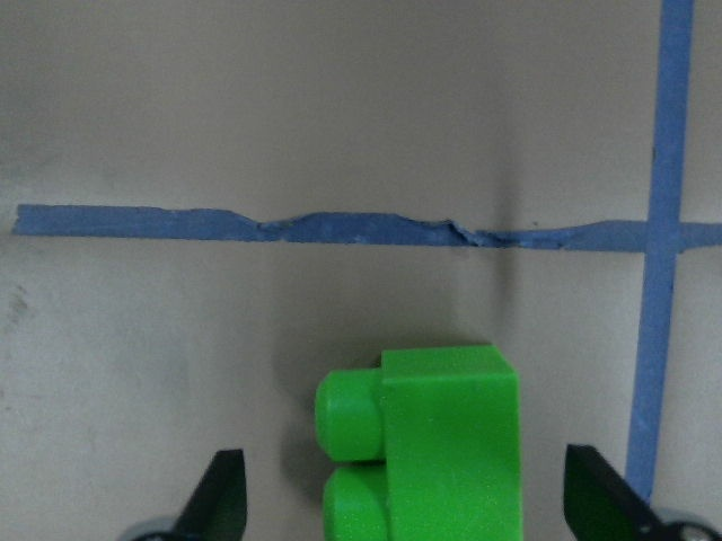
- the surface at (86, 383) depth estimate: 7 in
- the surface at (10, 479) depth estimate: 7 in
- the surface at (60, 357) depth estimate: 7 in
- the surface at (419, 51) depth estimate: 6 in
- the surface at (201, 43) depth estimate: 7 in
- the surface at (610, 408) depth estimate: 7 in
